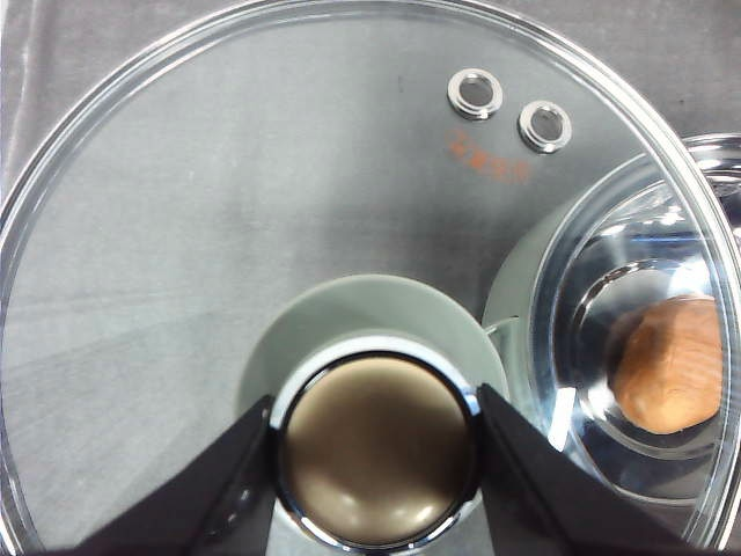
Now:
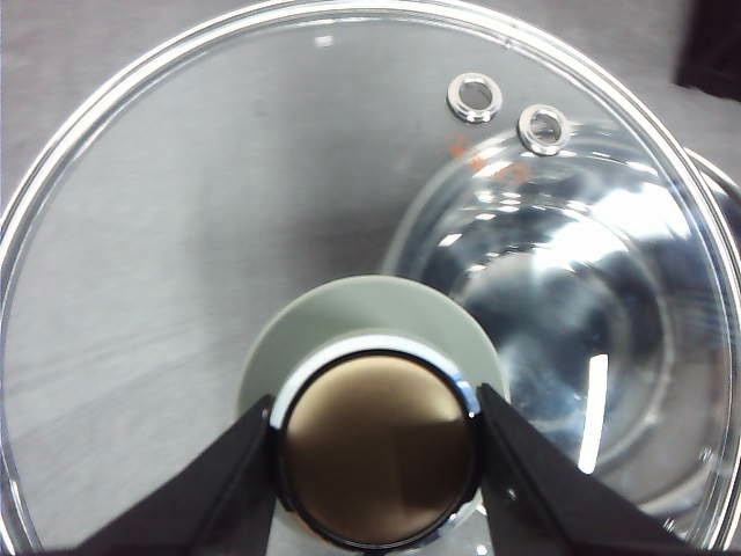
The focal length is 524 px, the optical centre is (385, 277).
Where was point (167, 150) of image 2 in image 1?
[309, 114]
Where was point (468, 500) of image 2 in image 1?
on the gripper
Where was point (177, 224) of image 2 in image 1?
[309, 188]
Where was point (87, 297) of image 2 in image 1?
[218, 245]
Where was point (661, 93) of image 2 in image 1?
out of view
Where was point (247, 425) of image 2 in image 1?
on the gripper
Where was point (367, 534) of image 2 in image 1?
moved
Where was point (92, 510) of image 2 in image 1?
[196, 445]
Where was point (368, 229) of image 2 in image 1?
[494, 221]
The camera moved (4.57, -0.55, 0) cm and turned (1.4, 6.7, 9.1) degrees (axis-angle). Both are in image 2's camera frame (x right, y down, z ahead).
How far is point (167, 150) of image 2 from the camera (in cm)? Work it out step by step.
In image 1: (309, 114)
Lens distortion: small
Corrected for the turn = (309, 114) rotated by (-1.4, -6.7, -9.1) degrees = (221, 143)
Parallax in x = 221 - 167 = 54 px
Pixels from centre = 221 - 385 = -164 px
Depth = (focal length × move right - pixels from centre × move ahead) / parallax = (524 × 4.57 - (-164) × 0) / 54 = (2394.68 - 0) / 54 = 2394.68 / 54 = 44.3 cm
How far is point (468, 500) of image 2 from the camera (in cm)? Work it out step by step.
In image 1: it moves with the camera, so can't triangulate
Depth ≈ 10.3 cm
